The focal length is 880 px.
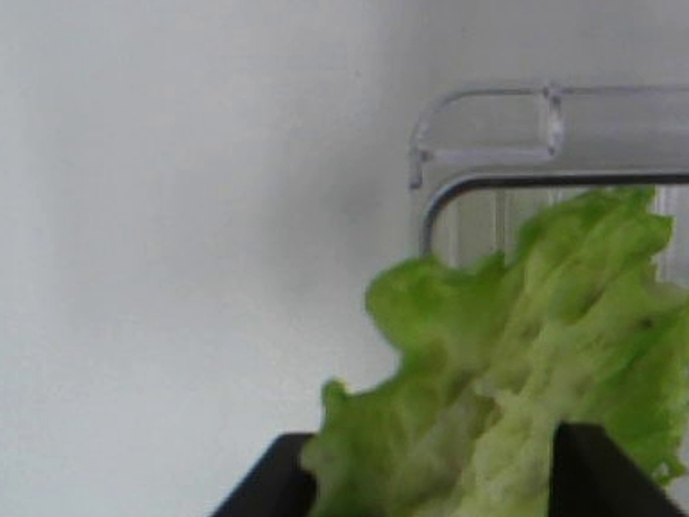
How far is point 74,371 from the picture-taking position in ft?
0.609

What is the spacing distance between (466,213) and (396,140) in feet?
0.066

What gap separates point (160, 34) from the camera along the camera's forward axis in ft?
0.554

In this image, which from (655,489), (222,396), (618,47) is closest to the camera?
(655,489)

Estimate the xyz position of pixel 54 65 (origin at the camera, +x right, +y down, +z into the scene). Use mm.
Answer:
(-53, -36, 171)

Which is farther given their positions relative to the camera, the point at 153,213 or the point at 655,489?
the point at 153,213

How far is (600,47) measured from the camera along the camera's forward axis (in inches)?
6.51

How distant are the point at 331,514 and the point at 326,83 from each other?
9.4 cm

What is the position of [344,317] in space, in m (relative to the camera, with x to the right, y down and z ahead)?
(0.000, 0.012, 0.181)

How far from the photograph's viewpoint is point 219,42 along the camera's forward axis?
0.169 metres

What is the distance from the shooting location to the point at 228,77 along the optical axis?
0.170 metres

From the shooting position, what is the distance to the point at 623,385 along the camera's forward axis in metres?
0.168

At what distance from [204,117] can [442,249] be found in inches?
2.07

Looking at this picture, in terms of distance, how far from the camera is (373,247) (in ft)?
0.581

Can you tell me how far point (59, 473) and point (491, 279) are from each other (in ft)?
0.384

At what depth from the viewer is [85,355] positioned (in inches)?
7.27

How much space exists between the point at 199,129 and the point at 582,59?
2.94 inches

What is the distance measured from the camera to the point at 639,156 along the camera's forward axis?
17.0 cm

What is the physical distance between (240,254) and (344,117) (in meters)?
0.034

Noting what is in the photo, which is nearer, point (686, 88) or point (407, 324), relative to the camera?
point (407, 324)

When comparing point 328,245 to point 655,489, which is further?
point 328,245

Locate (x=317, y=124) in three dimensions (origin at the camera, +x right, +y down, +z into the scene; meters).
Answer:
(-0.005, -0.026, 0.171)

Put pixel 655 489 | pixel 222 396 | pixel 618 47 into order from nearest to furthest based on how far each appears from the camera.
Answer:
pixel 655 489 → pixel 618 47 → pixel 222 396
